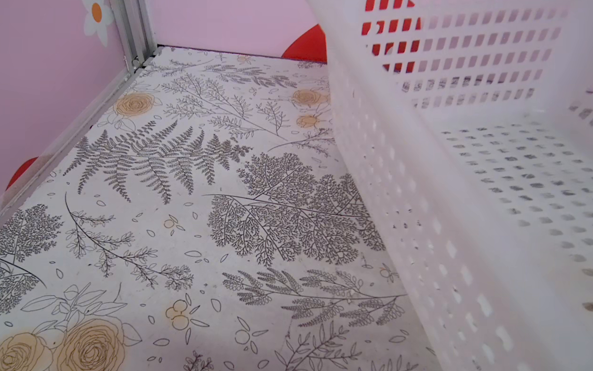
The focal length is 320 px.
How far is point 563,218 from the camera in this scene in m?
0.253

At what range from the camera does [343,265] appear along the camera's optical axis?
0.203 meters

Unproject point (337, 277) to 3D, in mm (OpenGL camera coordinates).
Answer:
(23, -54, -197)

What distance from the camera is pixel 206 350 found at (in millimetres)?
157

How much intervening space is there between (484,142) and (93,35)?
0.420m

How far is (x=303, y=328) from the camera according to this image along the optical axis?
173 mm

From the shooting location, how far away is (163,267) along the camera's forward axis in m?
0.188

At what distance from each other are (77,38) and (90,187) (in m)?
0.206

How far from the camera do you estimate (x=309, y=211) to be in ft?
0.762

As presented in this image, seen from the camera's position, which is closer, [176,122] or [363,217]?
[363,217]

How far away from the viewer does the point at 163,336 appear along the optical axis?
0.521 feet

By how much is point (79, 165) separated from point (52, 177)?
0.074ft

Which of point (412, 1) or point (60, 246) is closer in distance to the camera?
point (60, 246)

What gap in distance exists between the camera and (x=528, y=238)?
0.233 m

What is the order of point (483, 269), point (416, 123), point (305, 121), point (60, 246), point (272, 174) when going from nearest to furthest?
point (483, 269) → point (416, 123) → point (60, 246) → point (272, 174) → point (305, 121)

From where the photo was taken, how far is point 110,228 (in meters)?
0.205

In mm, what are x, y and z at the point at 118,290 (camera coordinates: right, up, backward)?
(-110, -60, -174)

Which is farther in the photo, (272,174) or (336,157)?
(336,157)

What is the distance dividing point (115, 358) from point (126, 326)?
0.057ft

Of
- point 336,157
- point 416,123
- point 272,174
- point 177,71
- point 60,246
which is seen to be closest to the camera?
point 416,123

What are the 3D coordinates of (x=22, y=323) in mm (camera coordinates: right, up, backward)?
(-159, -74, -152)

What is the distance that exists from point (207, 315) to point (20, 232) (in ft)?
0.499

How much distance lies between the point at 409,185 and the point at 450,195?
1.36 inches
